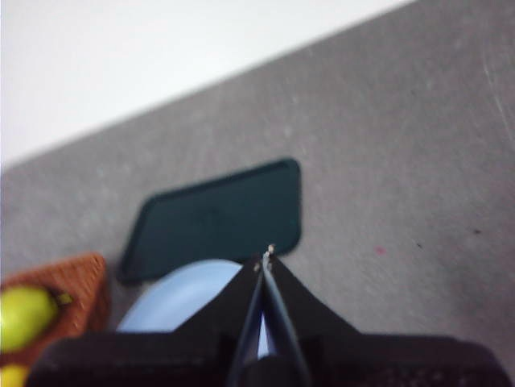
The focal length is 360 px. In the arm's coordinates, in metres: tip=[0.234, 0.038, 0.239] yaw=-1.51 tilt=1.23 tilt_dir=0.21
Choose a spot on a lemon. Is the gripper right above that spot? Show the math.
Lemon: at (29, 308)
Spot straight below the gripper: below the picture
Error right in the picture ≈ -0.375 m
Error up in the picture ≈ 0.149 m
Picture right, in the arm's axes = (cos(yaw), sin(yaw)) = (cos(-1.51), sin(-1.51)) = (0.061, -0.998)
Picture up, in the arm's axes = (-sin(yaw), cos(yaw)) = (0.998, 0.061)
Move = error right · picture right + error up · picture up = -0.375 · (0.061, -0.998) + 0.149 · (0.998, 0.061) = (0.126, 0.383) m
Target = tip + move = (0.234, 0.038) + (0.126, 0.383) = (0.360, 0.421) m
Distance to move = √(0.126² + 0.383²) = 0.403 m
Lined up (within 0.02 m)? 0.403 ≥ 0.02, so no
